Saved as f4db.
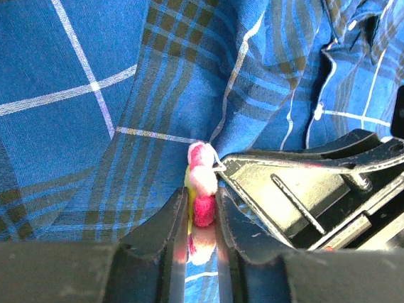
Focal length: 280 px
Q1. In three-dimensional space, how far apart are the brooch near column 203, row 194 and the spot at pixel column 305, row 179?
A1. 7.6 centimeters.

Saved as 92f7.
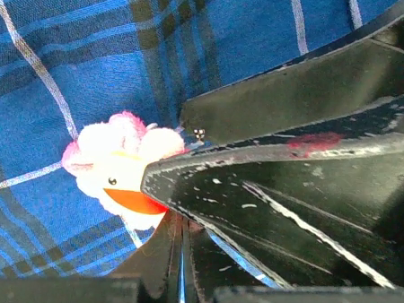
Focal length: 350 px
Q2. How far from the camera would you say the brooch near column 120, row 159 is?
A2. 13.1 centimeters.

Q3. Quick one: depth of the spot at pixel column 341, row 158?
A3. 8.5 centimeters.

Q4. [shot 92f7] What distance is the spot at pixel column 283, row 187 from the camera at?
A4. 10.2 centimeters.

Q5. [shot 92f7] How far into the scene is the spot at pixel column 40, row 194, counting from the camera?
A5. 15.9 centimeters.

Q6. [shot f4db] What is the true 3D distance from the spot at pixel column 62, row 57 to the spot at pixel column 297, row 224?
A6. 16.0 centimeters.

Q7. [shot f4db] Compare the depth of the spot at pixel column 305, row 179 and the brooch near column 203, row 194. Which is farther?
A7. The spot at pixel column 305, row 179.

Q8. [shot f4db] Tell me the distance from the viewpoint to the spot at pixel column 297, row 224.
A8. 17.8 centimeters.

